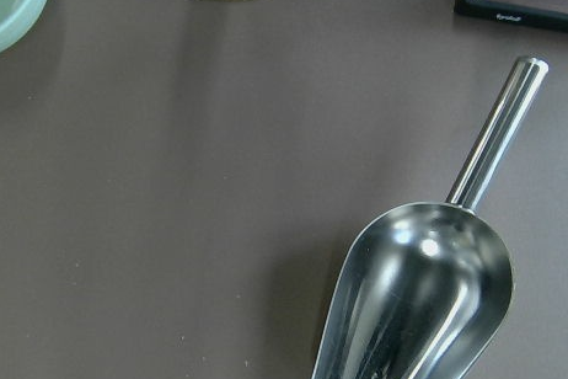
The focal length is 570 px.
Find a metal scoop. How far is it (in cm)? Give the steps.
Position in the image: (423, 288)
Edges: (387, 213), (511, 275)
Apparent span = √((511 - 387)² + (275 - 213)²) = 139 px
Actual span ≈ 7.8 cm
Depth = focal length × actual span / apparent span = 570 × 7.8 / 139 = 32.0 cm
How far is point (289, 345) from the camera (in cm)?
36.0
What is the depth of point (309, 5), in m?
0.378
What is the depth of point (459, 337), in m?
0.337
